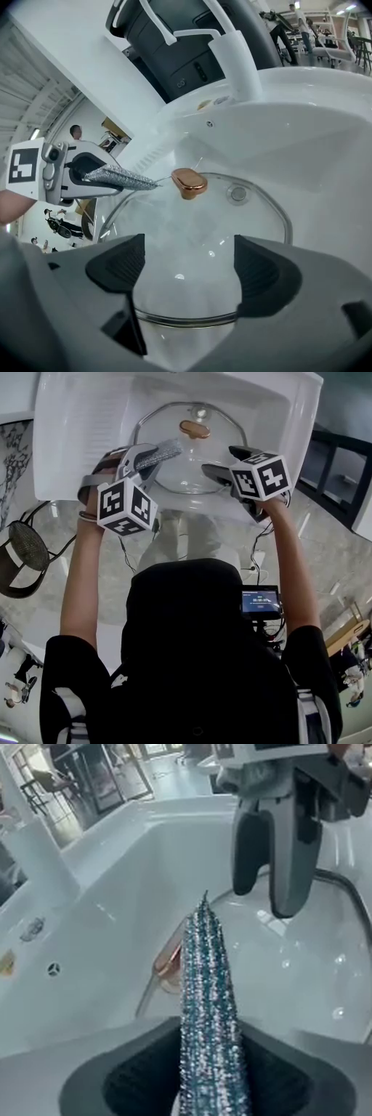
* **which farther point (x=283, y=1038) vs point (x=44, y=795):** point (x=44, y=795)
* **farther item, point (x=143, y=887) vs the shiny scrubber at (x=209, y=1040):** point (x=143, y=887)
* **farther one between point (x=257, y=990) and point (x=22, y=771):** point (x=22, y=771)
